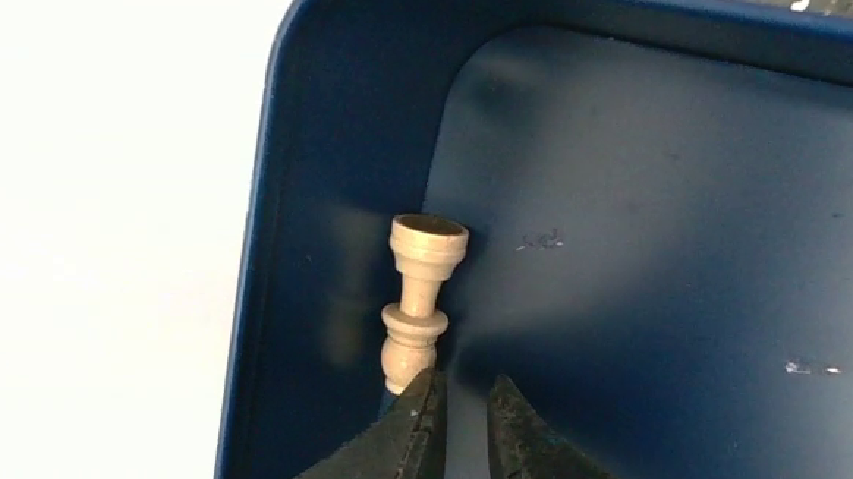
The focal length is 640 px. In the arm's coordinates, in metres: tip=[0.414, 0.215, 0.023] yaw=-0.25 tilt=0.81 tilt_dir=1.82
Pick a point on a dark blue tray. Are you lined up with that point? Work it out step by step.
Dark blue tray: pixel (777, 198)
Spot straight below the gripper: (474, 380)
Gap right in the picture ≈ 0.063 m
Gap up in the picture ≈ 0.044 m
Picture right, in the arm's axes = (cos(yaw), sin(yaw)) = (cos(-0.25), sin(-0.25)) = (0.969, -0.247)
Picture up, in the arm's axes = (-sin(yaw), cos(yaw)) = (0.247, 0.969)
Move = gap right × picture right + gap up × picture up = 0.063 × (0.969, -0.247) + 0.044 × (0.247, 0.969) = (0.072, 0.027) m
Goal = tip + move = (0.414, 0.215) + (0.072, 0.027) = (0.486, 0.242) m
Distance to move = √(0.072² + 0.027²) = 0.077 m
Lined up (within 0.02 m)? 0.077 ≥ 0.02, so no
